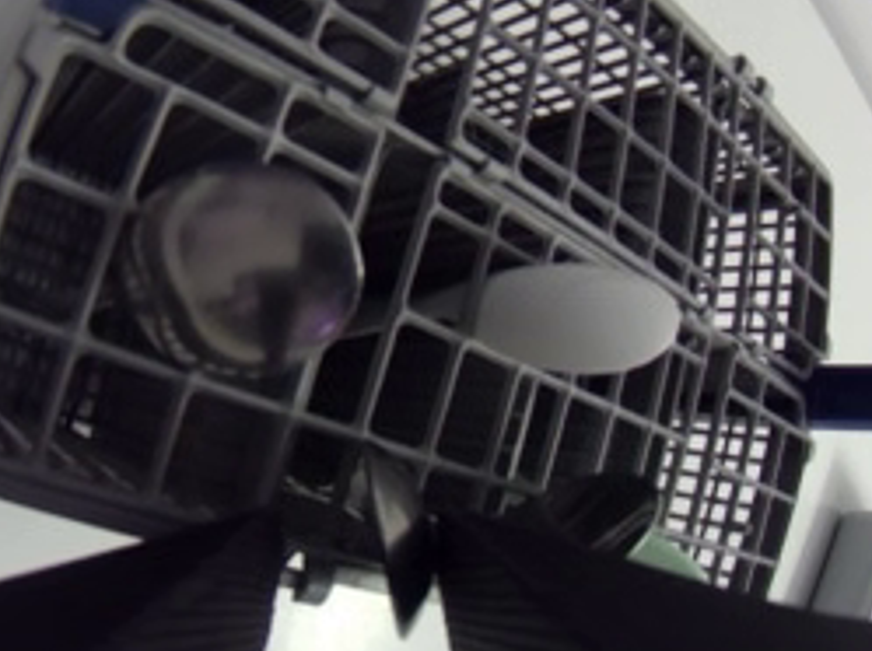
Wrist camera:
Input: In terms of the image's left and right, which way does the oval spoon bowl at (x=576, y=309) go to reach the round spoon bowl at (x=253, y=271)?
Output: left
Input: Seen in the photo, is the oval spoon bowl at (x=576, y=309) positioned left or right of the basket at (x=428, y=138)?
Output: right
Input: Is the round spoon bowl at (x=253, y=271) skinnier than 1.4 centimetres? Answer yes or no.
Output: no
